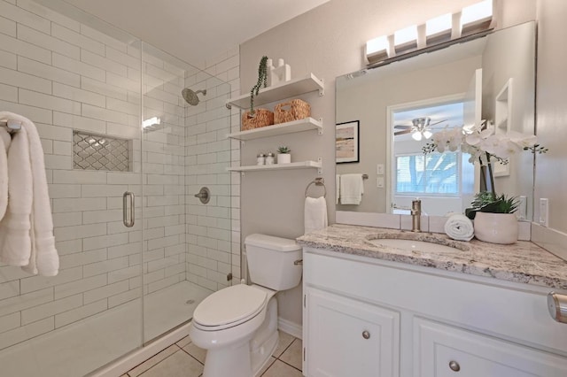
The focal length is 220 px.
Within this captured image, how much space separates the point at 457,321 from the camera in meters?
0.75

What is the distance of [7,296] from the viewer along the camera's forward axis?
1.35 m

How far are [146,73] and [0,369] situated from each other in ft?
6.92

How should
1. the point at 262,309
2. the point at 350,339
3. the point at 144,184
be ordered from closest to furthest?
the point at 350,339 < the point at 262,309 < the point at 144,184

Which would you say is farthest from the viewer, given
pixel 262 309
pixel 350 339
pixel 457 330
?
pixel 262 309

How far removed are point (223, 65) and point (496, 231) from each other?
7.61 ft

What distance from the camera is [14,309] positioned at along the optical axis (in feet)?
4.51

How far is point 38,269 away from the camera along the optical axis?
0.72 meters

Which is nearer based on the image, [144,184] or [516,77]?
[516,77]

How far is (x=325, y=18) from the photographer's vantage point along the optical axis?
1.54 m

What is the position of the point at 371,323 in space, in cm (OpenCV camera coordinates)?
(37, 57, 92)

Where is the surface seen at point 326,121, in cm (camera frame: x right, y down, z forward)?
(30, -47, 154)

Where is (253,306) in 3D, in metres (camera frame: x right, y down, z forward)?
(-0.17, 0.68, 1.26)

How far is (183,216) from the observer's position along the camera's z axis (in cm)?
217

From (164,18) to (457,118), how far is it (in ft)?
7.02

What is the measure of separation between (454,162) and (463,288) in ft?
2.40

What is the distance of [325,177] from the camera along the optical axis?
5.08 feet

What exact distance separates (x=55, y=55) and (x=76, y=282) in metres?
1.61

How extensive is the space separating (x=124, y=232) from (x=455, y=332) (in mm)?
2175

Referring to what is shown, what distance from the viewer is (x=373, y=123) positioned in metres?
1.41

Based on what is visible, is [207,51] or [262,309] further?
[207,51]

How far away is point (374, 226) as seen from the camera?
139 centimetres
